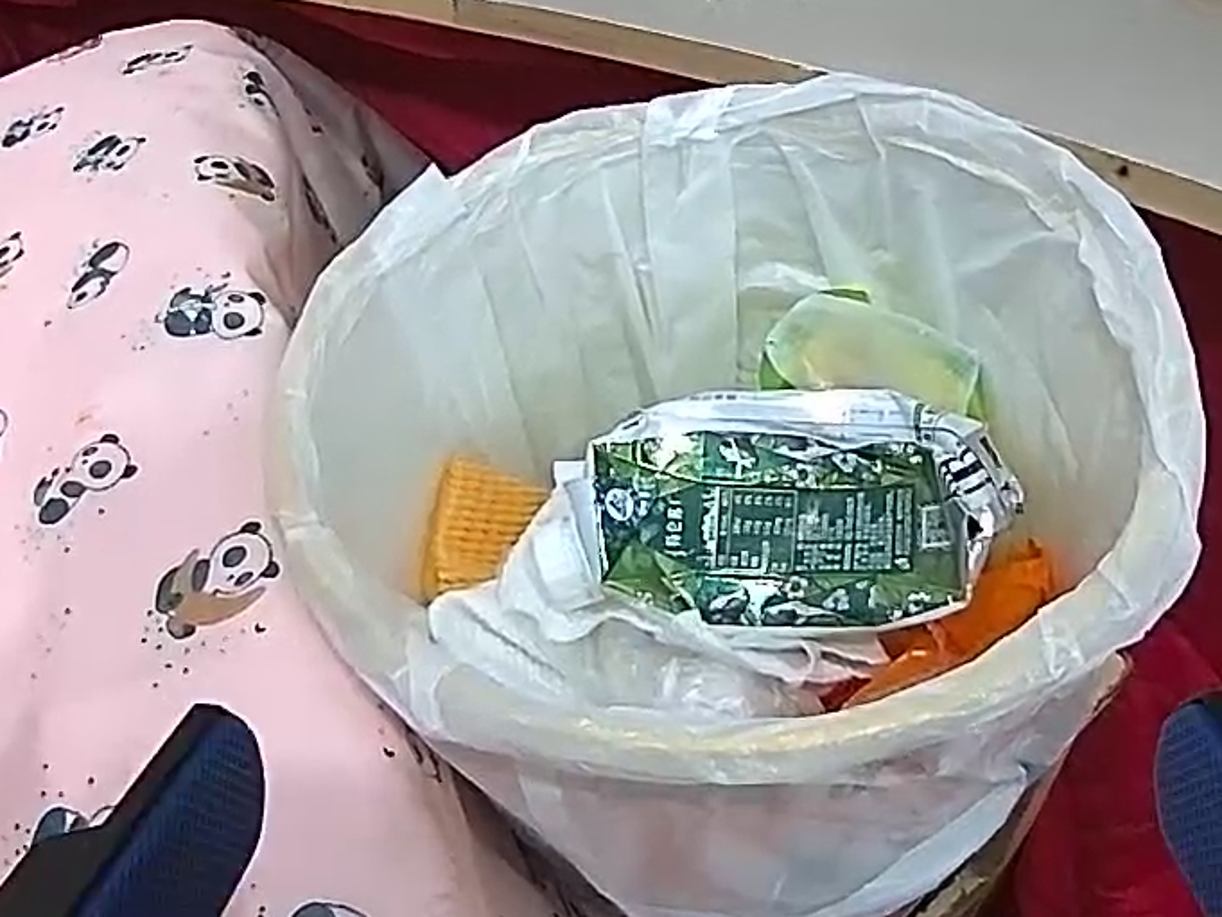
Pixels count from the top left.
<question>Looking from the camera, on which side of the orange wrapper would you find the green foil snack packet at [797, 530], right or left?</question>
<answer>Right.</answer>
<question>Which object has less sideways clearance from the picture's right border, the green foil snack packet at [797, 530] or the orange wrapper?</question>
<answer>The green foil snack packet.</answer>
